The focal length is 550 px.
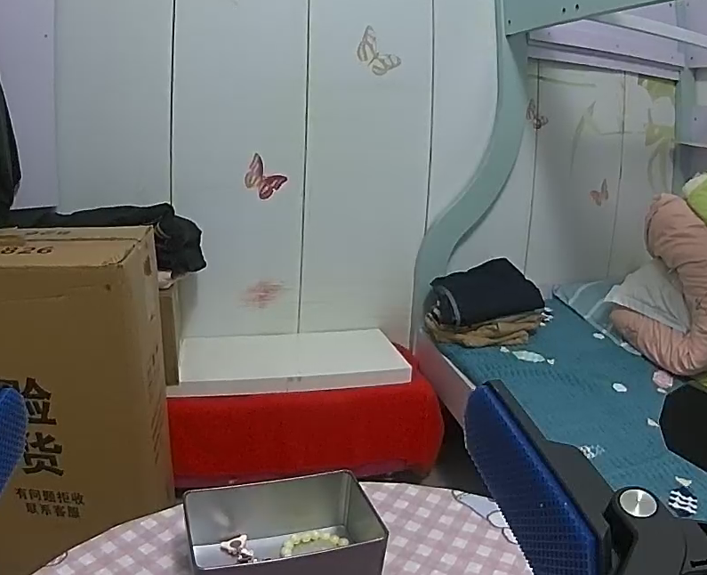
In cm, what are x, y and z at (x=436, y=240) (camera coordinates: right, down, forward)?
(27.2, -14.8, 178.4)

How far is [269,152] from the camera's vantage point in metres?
1.597

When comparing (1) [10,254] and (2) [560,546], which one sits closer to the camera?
(2) [560,546]

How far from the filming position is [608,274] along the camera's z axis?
6.617ft

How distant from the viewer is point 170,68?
4.753 ft

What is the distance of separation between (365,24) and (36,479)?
151.8 centimetres

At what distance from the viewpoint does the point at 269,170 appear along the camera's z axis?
1612 mm

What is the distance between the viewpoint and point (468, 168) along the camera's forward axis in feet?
5.785

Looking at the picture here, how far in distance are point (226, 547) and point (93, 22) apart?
149.8cm

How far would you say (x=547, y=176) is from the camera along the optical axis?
1836mm

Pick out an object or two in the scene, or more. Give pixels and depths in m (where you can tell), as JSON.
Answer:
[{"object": "large cardboard box", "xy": [47, 366], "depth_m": 0.881}, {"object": "bunk bed", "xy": [646, 376], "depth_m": 1.396}, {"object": "small pinkish trinket", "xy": [237, 546], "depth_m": 0.441}, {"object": "pale bead bracelet", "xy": [317, 537]}]

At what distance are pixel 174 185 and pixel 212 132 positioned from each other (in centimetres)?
19.6

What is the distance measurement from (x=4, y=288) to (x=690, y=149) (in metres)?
2.322

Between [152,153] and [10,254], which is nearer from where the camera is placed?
[10,254]

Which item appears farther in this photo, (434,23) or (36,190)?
(434,23)

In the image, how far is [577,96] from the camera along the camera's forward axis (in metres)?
1.781

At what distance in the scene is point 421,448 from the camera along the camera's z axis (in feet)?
5.210

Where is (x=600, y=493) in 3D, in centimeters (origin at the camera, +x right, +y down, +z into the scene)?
(4.3, 3.5, 8.2)
